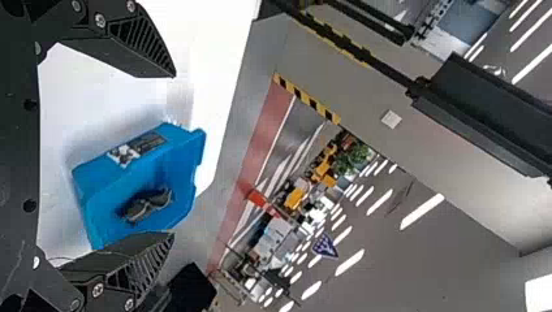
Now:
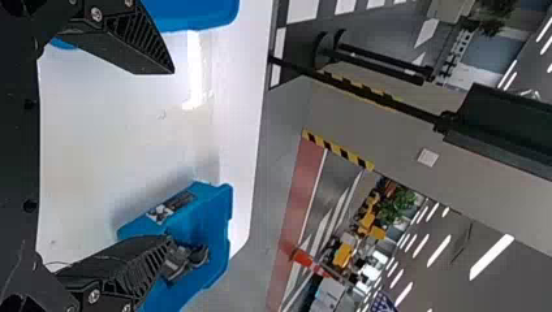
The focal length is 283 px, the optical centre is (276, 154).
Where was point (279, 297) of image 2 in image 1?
[230, 230]
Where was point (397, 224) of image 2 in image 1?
[348, 175]
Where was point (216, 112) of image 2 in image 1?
[195, 46]
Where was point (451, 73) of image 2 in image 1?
[426, 36]
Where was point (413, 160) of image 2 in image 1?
[377, 120]
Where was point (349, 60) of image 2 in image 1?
[334, 4]
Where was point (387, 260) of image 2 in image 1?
[332, 206]
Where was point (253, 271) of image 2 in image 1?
[208, 206]
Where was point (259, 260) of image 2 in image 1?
[215, 197]
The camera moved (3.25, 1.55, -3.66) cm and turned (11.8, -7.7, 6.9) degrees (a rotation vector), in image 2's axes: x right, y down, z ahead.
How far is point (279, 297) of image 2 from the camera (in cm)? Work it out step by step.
Match in image 1: (230, 230)
Lens distortion: small
Without the rotation = (230, 230) rotated by (-11.8, 7.7, -6.9) degrees = (280, 299)
Shift in y = 299 - 297 = 2 px, too small to triangulate
Depth ~ 568.2 cm
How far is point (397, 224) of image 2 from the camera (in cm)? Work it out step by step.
Match in image 1: (348, 175)
Lens distortion: small
Without the rotation = (348, 175) rotated by (-11.8, 7.7, -6.9) degrees = (400, 226)
Shift in x = 400 - 397 = 3 px, too small to triangulate
Depth ~ 1039.6 cm
